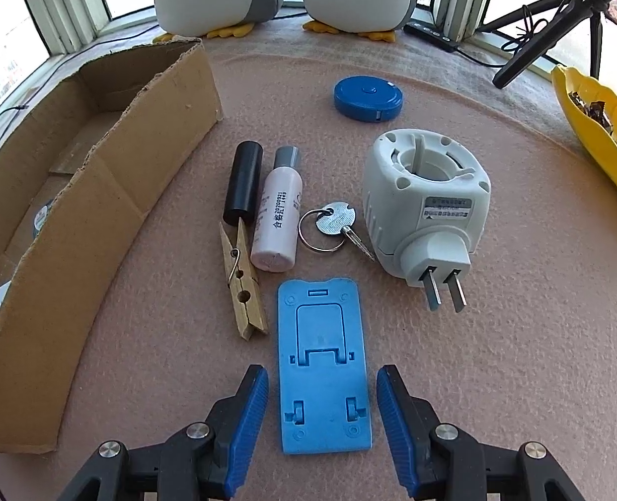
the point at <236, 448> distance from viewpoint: 67 mm
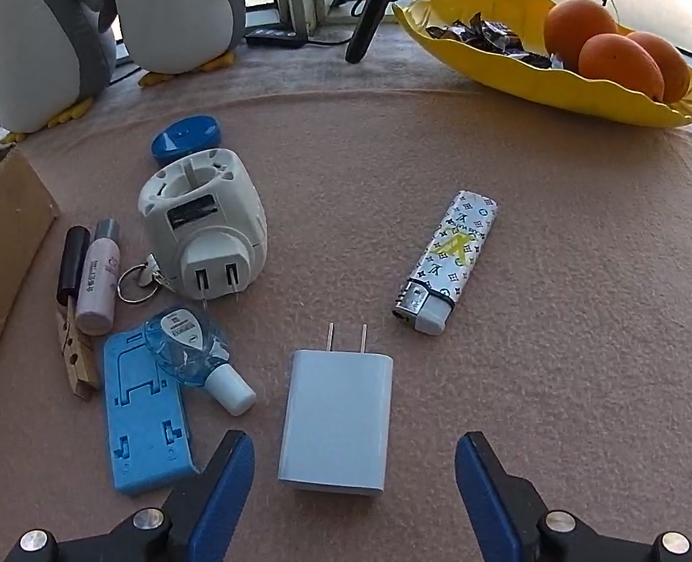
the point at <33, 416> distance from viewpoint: 156 mm
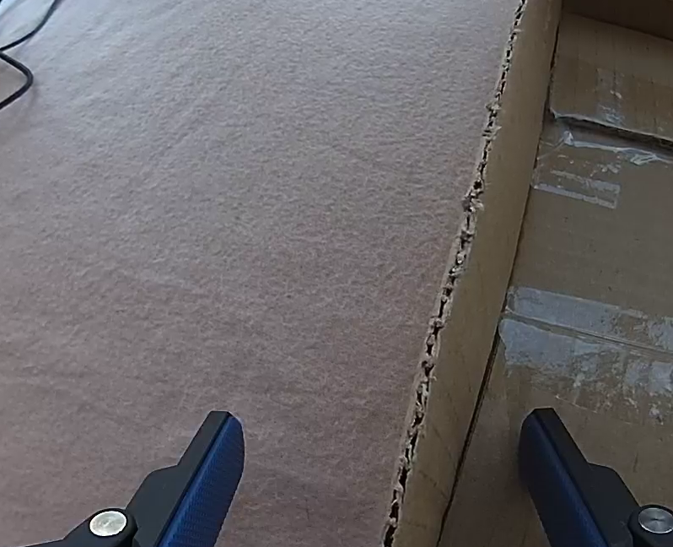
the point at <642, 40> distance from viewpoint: 186 mm
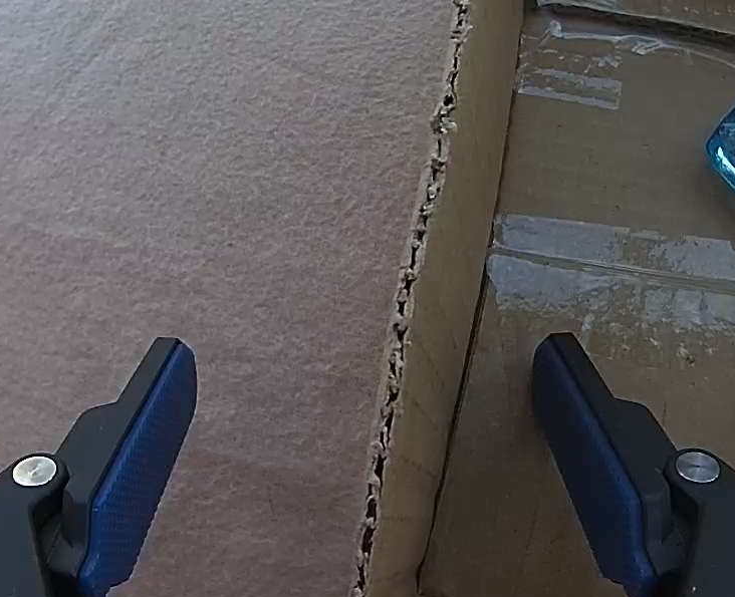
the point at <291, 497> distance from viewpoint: 128 mm
